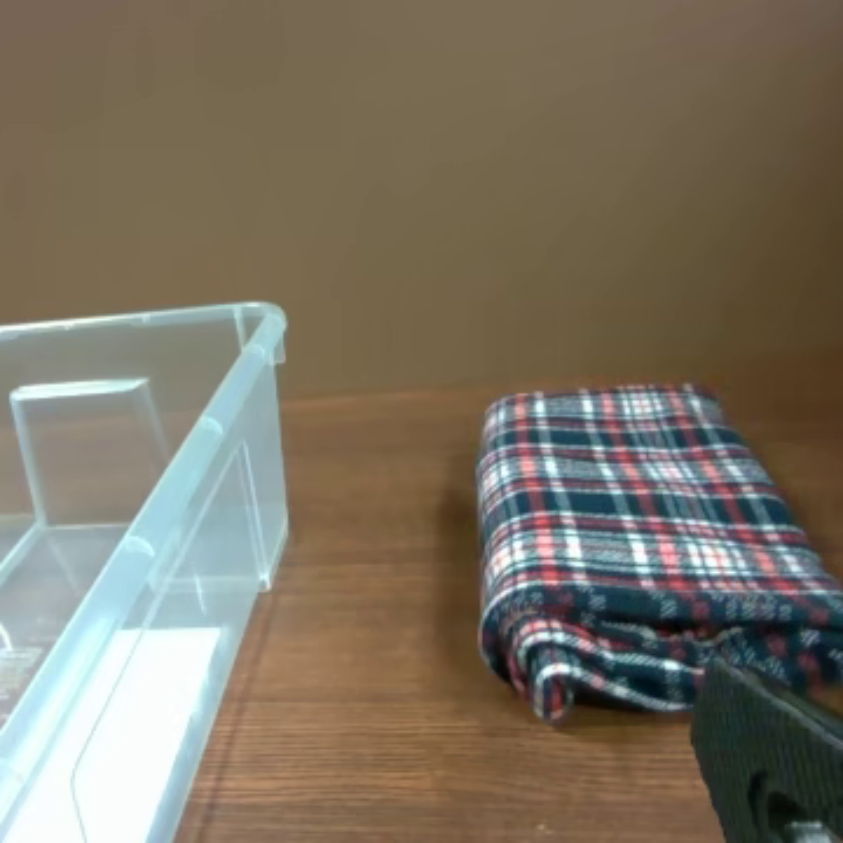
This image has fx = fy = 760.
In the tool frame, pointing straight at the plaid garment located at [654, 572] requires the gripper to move down.
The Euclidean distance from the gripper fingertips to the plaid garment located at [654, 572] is 26 centimeters.
